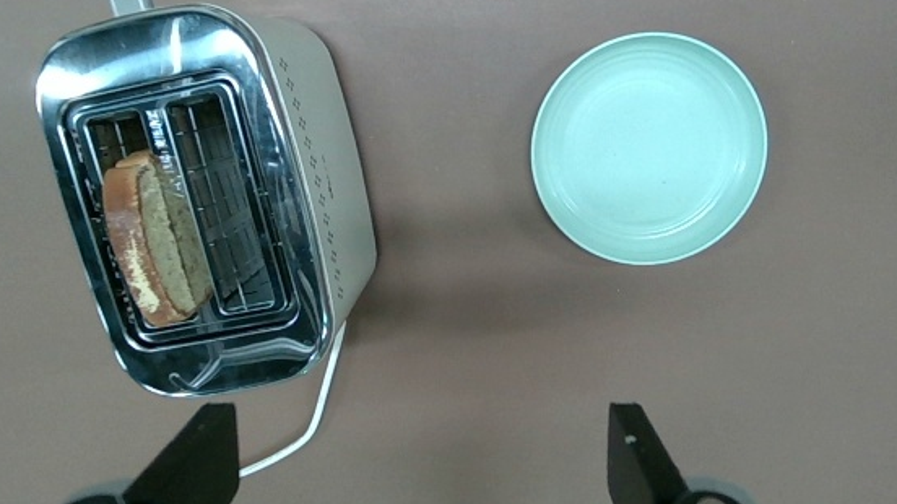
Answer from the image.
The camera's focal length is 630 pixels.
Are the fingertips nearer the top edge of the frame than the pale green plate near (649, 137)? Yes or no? No.
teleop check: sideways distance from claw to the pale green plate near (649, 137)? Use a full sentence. Lining my fingers up with the pale green plate takes a sideways move of 0.17 m right.
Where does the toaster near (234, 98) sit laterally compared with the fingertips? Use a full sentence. Seen from the wrist camera, the toaster is offset from the fingertips by 0.13 m left.
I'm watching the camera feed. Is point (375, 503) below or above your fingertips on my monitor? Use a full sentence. In the camera image, point (375, 503) is below the fingertips.
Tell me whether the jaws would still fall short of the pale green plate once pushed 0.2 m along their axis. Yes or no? Yes.
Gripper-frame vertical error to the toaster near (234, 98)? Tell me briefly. Shift 0.09 m up.
